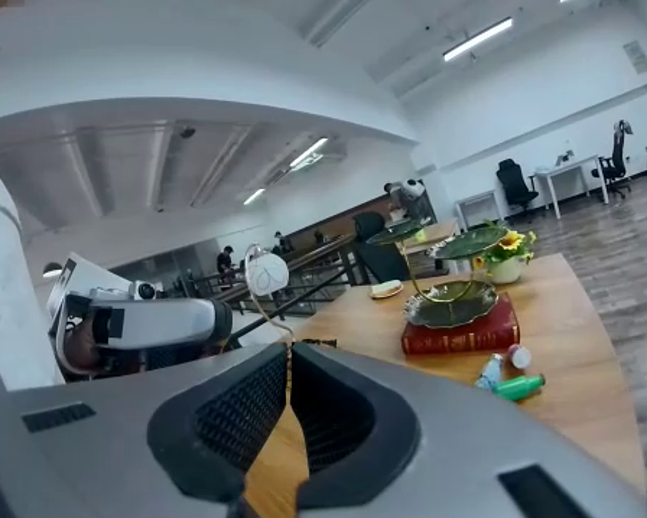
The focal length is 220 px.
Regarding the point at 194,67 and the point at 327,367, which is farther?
the point at 194,67

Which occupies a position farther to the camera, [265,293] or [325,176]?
[325,176]

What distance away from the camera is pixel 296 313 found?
2.944 m

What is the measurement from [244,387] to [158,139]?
421.0 centimetres

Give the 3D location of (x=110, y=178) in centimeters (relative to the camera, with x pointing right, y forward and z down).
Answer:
(-404.3, 284.5, -150.3)

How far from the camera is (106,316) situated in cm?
10.4

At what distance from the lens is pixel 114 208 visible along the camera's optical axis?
3778mm

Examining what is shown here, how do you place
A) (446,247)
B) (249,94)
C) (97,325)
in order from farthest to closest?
(249,94) → (446,247) → (97,325)

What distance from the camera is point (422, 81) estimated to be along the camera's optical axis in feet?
11.888

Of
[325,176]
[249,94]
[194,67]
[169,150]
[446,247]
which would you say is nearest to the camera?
[446,247]

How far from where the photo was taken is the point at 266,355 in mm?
90

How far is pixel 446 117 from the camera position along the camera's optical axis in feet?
12.237

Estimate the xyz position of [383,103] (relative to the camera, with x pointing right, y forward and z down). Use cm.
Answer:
(111.4, 323.4, -262.1)

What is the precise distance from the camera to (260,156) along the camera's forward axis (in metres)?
4.609

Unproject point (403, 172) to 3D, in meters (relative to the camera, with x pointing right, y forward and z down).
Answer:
(1.837, 4.652, -1.895)

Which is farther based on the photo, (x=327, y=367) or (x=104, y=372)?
(x=104, y=372)

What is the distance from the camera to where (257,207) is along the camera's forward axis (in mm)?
6160

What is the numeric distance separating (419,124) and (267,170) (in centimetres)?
375.4

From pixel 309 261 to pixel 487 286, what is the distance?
1081mm

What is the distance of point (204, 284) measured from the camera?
521.7cm

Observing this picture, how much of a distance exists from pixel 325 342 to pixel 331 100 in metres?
2.440

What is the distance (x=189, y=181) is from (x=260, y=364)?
564.9 cm

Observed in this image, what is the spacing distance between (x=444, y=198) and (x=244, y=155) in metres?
4.367
